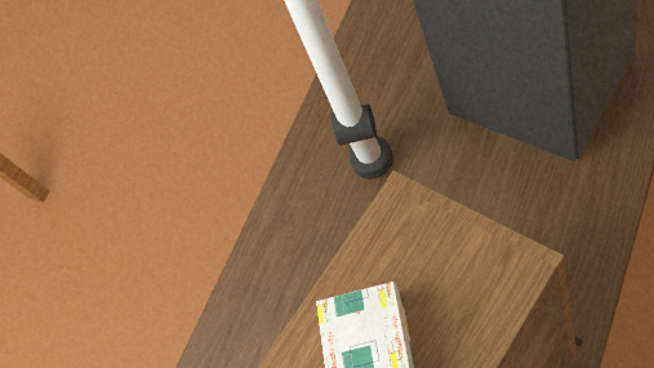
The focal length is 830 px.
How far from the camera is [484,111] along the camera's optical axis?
1.48 m

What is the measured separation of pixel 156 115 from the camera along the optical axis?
2.87 m

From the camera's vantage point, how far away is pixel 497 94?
139.5 centimetres

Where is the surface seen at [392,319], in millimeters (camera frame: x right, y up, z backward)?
(73, -149, -916)

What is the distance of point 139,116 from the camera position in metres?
2.89

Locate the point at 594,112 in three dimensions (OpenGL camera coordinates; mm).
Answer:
(465, 124, -1418)

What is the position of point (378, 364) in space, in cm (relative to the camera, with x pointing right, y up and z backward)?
(5.6, -19.4, -89.8)

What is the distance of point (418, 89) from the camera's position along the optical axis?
5.301 ft

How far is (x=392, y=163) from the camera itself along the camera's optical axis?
1557 millimetres

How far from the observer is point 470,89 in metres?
1.44

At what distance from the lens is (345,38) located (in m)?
1.73

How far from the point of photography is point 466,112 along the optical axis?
152.4cm
